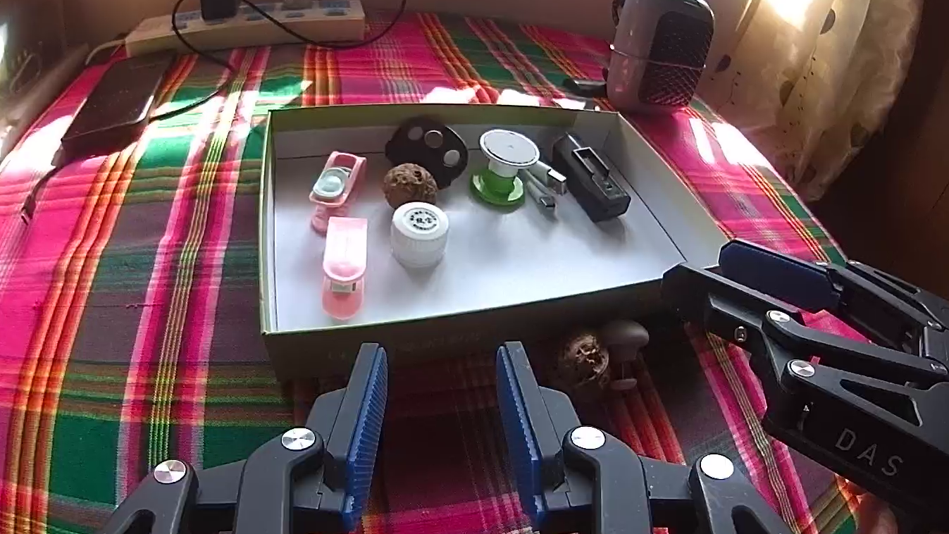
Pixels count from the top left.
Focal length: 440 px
If the white cap at (419, 231) were pushed straight away from the power strip, which way would it move from the camera's view, right or left?
[a] right
[b] left
a
To move the dark phone away from the middle of the image, do I slide it left or right?
[a] right
[b] left
b
Scanning the picture right to left like Arabic text, which would you reach first, the white cap at (419, 231) or the dark phone?
[a] the white cap
[b] the dark phone
a
Measuring each object's horizontal distance from the right edge of the image, which is farther, the black disc or the power strip?
[a] the power strip
[b] the black disc
a
